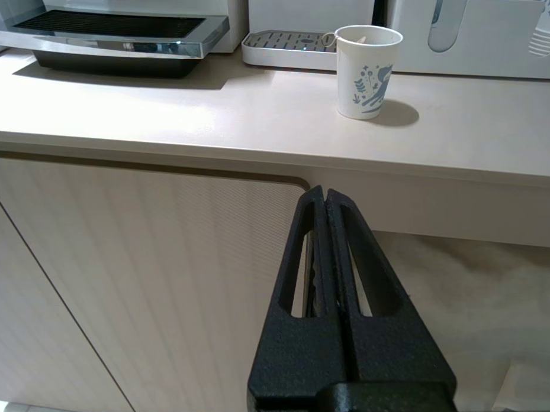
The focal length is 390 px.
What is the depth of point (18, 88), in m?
0.51
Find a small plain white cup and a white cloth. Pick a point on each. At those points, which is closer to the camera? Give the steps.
Small plain white cup: pixel (366, 58), depth ~ 40.1 cm
White cloth: pixel (544, 317), depth ~ 66.5 cm
Depths: 40.1 < 66.5
Closer: small plain white cup
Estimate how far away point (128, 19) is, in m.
0.56
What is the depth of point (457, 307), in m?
0.69
